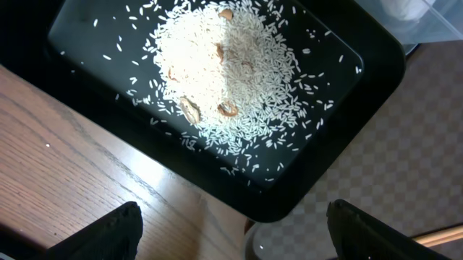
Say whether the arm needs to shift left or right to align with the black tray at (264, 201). right
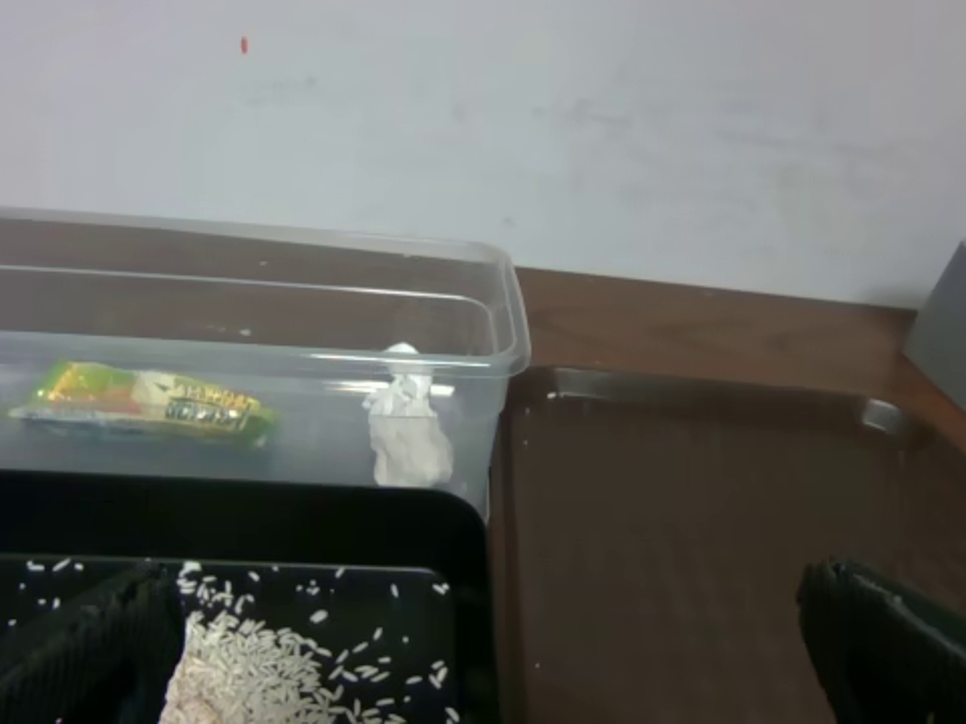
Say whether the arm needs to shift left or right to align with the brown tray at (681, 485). right
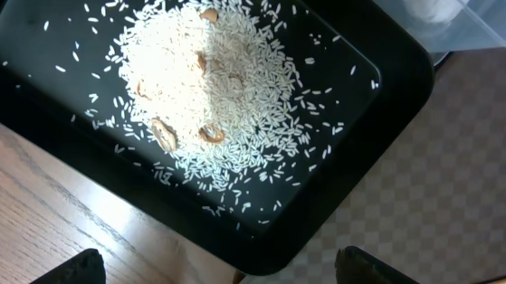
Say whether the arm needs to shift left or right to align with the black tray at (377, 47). right
